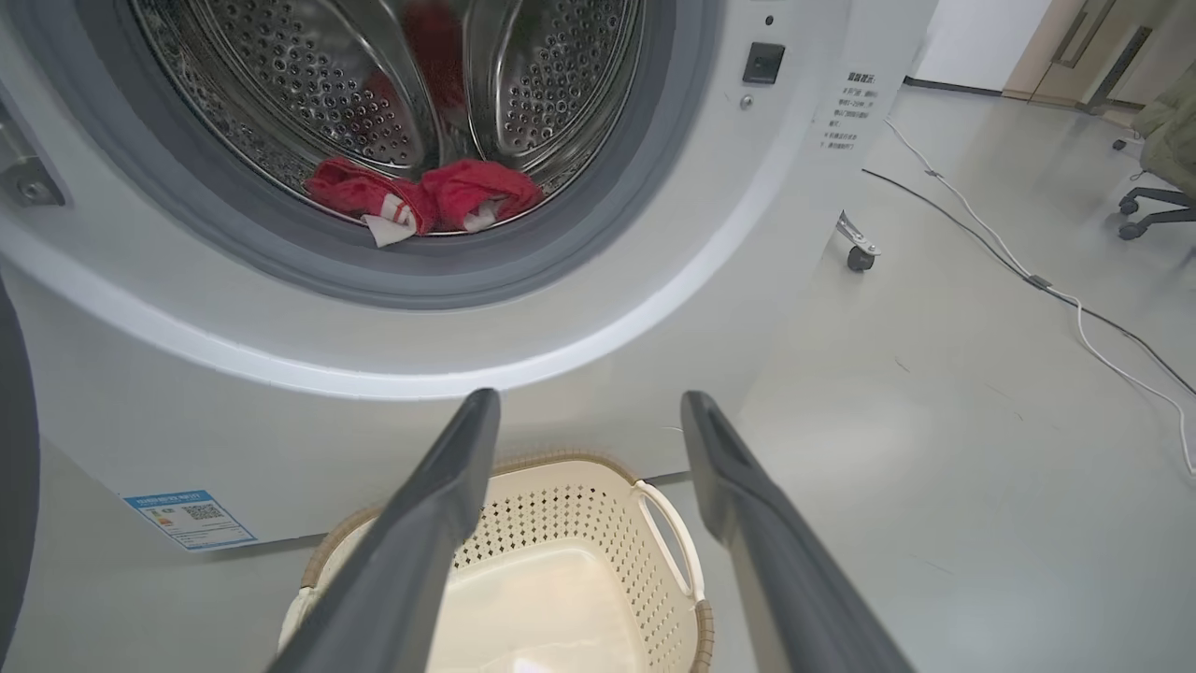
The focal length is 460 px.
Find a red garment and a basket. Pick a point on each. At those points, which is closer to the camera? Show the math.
Red garment: at (471, 180), depth ≈ 33.4 cm
Basket: at (571, 596), depth ≈ 43.8 cm
Depths: 33.4 < 43.8
Closer to the camera: red garment
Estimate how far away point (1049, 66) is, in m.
2.540
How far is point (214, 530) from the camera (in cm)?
39.2
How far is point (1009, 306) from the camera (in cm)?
94.5
